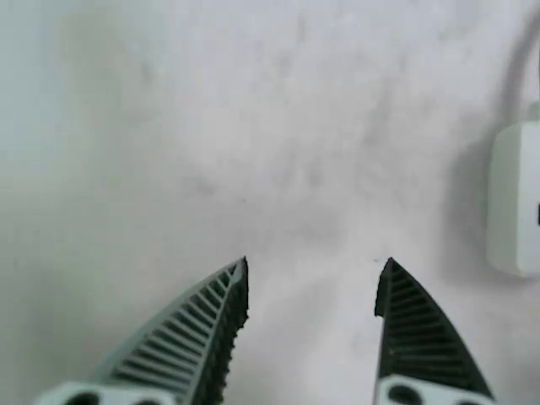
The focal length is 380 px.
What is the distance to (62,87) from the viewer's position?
14.4 centimetres

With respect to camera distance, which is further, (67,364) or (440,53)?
(67,364)

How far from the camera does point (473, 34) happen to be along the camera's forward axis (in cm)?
12.3

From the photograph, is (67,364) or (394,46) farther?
(67,364)

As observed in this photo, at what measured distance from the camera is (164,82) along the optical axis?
138mm

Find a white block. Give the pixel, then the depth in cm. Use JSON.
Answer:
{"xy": [515, 198], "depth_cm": 12.1}

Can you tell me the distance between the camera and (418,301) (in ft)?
0.321

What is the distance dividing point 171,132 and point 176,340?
0.076 metres

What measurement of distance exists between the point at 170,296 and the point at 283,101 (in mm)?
84

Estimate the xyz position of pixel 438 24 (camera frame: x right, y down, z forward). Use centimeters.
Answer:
(5.7, -5.6, 12.4)

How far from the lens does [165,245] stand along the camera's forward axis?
0.144m

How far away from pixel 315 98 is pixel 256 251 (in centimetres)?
5.8

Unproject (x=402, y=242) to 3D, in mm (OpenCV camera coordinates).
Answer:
(49, 15, 132)

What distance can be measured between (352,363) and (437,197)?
0.216ft

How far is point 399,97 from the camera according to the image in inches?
5.03

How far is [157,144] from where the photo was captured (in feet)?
0.462

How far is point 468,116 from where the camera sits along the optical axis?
0.126 metres

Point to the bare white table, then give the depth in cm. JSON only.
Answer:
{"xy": [253, 127], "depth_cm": 13.5}
